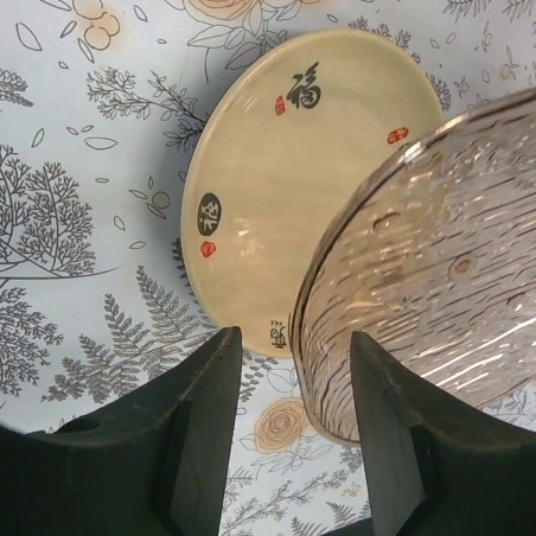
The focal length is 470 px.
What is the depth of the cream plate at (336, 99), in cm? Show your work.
Actual span ≈ 13.4 cm
Edges: (203, 307), (379, 37)
Span in pixels = sqrt((379 - 203)^2 + (307 - 37)^2) = 322 px
Depth = focal length * actual span / span in pixels = 470 * 13.4 / 322 = 19.6 cm
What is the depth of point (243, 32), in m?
0.187
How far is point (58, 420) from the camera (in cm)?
20.6
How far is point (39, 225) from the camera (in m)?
0.173
